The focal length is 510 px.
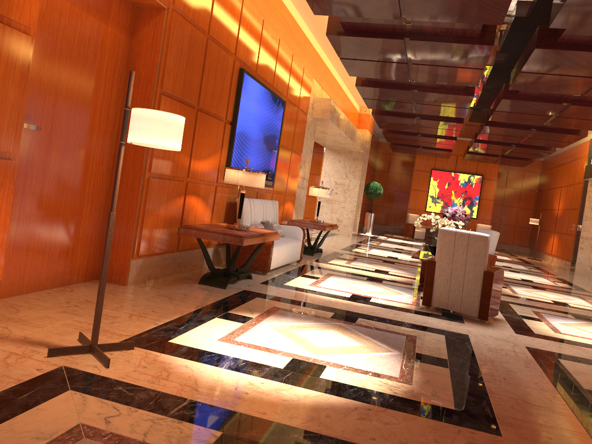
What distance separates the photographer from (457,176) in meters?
20.3

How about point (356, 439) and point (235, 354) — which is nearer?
point (356, 439)

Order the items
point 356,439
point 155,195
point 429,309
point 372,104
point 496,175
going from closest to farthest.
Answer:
point 356,439
point 155,195
point 429,309
point 372,104
point 496,175

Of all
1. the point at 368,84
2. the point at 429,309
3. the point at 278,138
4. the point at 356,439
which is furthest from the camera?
the point at 368,84

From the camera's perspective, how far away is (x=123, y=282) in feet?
15.9

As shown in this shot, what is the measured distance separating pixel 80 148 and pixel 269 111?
3788 millimetres

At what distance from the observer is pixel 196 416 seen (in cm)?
239

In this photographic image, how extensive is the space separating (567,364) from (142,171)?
4.11 m

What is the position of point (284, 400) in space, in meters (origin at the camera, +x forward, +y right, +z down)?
(2.71, -0.06, 1.05)

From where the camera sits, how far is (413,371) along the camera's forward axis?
11.6ft

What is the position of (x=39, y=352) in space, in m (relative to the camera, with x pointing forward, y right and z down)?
(2.88, -1.44, 0.85)

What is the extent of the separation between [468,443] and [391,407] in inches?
17.7

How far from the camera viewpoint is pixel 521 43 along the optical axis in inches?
341

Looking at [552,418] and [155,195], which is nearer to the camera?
[552,418]

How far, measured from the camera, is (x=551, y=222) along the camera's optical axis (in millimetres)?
18545

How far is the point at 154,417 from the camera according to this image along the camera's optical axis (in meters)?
2.31

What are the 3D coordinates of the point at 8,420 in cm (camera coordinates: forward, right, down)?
(211, -118, 90)

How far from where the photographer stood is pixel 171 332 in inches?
142

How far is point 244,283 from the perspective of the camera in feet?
19.1

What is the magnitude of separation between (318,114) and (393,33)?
4.12 m

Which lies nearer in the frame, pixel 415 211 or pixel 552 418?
pixel 552 418

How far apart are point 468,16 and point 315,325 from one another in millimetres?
3722

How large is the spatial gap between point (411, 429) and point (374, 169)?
2096 cm
